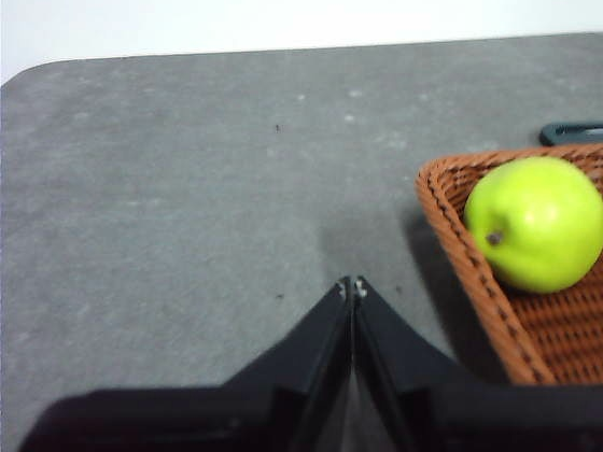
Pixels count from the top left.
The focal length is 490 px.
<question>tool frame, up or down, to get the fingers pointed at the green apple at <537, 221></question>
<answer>down</answer>
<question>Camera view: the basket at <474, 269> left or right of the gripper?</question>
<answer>right</answer>
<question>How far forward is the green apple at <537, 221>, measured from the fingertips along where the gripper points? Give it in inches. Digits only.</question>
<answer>4.2</answer>
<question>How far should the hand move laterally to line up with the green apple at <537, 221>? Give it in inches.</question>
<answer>right: 3.6</answer>
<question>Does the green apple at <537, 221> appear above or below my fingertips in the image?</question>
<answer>above</answer>
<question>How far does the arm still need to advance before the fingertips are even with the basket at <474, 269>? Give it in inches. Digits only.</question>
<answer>3.2</answer>
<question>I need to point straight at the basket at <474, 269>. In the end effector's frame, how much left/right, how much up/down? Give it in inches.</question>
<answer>right: 2.2, then down: 1.5</answer>
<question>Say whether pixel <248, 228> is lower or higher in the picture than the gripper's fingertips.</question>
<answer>higher</answer>
